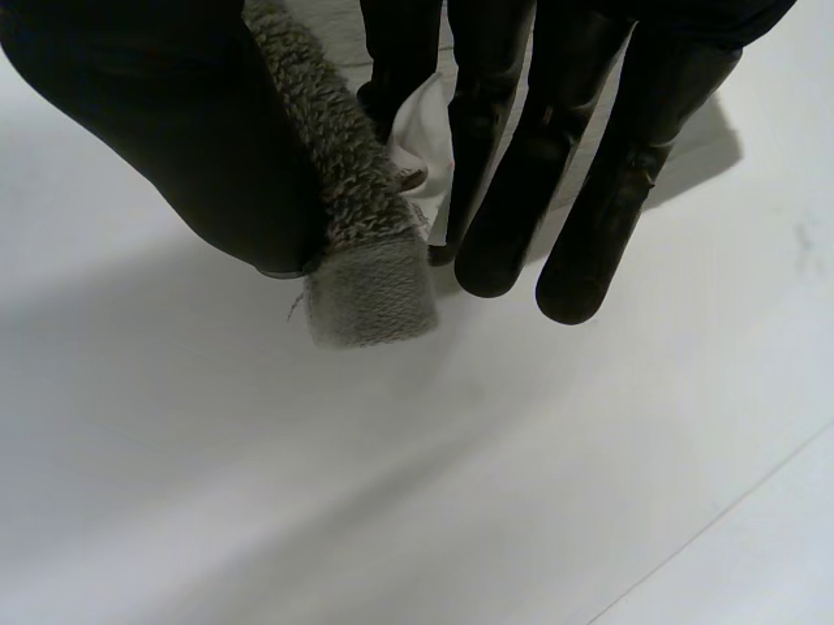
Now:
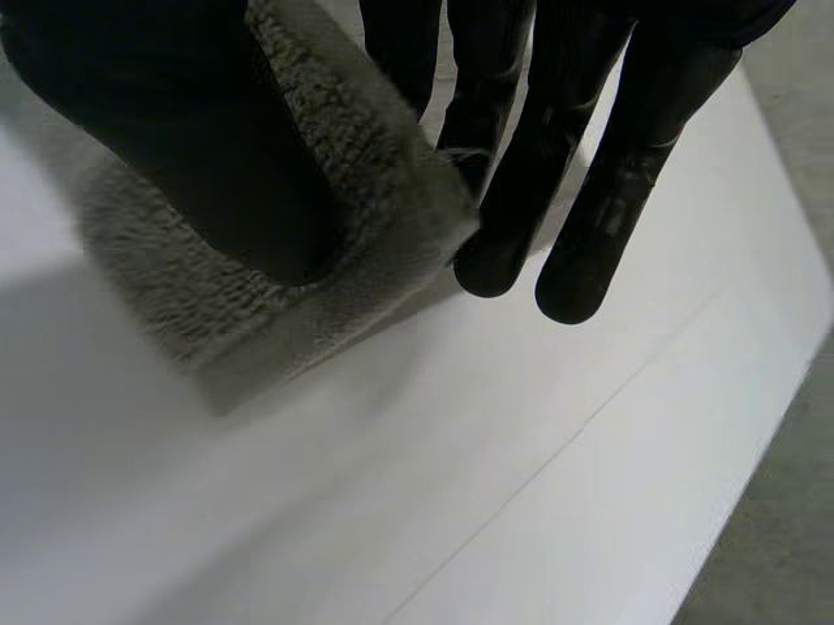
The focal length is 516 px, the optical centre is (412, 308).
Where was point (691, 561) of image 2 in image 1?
out of view
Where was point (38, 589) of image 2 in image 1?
[276, 590]
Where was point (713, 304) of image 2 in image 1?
out of view
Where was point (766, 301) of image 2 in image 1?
out of view
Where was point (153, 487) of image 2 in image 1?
[360, 516]
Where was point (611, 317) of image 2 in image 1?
[781, 375]
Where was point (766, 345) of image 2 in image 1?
out of view
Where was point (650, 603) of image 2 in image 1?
out of view
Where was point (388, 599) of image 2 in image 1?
out of view
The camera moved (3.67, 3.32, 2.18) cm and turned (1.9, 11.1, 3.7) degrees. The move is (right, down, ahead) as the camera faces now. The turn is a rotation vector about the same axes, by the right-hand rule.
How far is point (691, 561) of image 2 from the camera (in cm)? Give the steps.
Same point in image 1: out of view, so can't triangulate
Depth by eye ≈ 31.2 cm
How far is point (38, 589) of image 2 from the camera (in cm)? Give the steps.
Same point in image 1: (276, 590)
Lens distortion: small
With the camera's turn undone = (276, 590) rotated by (-1.9, -11.1, -3.7) degrees = (179, 646)
Parallax in x = 179 - 38 = 141 px
Pixels from centre = 179 - 412 = -233 px
Depth = (focal length × move right - pixels from centre × move ahead) / parallax = (516 × 3.67 - (-233) × 2.18) / 141 = (1893.72 - (-507.94)) / 141 = 2401.66 / 141 = 17.0 cm
